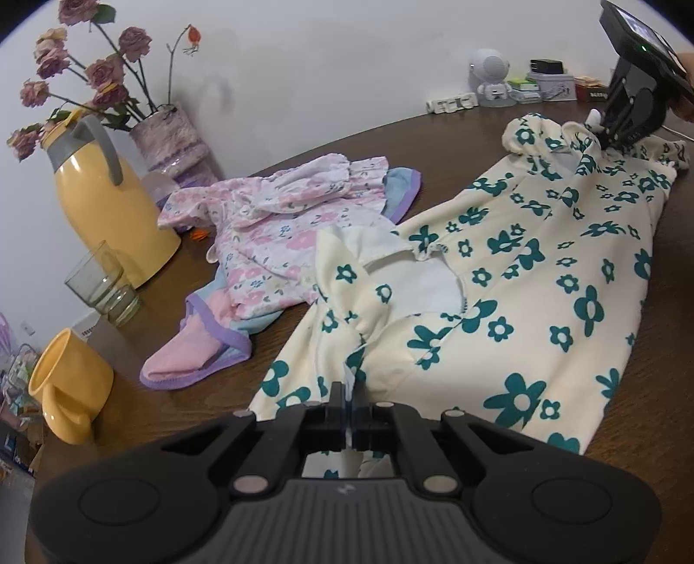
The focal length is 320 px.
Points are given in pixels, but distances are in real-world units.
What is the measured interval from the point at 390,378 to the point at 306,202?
0.689ft

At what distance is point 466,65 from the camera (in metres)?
0.511

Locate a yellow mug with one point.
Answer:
[70, 385]

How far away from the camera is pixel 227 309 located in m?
0.265

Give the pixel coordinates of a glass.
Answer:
(101,286)

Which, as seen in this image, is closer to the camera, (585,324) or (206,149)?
(585,324)

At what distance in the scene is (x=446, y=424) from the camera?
0.292ft

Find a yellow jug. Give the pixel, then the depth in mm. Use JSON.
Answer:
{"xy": [103, 203], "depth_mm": 357}

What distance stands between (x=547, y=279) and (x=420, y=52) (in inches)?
24.61

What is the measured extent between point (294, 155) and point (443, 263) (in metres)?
0.570

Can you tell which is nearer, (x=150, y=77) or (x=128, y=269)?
(x=128, y=269)

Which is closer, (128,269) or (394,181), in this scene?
(394,181)

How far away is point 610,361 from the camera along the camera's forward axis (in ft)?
0.423

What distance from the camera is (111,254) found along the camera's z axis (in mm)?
363

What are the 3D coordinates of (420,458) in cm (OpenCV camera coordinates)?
(1.8, 3.4, 7.0)

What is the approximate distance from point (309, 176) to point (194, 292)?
0.188 metres

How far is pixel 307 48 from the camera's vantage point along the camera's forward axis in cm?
49.0

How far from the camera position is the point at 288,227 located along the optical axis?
0.996 feet

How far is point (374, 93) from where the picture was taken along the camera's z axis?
22.36 inches

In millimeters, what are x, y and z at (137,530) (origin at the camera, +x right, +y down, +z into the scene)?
(-37, 39, 39)
